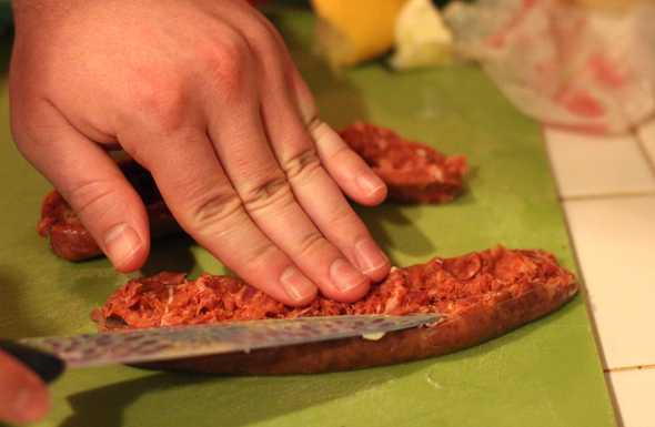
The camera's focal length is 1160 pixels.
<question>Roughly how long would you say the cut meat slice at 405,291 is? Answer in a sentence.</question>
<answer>The actual length of the cut meat slice at 405,291 is close to 16.5 cm.</answer>
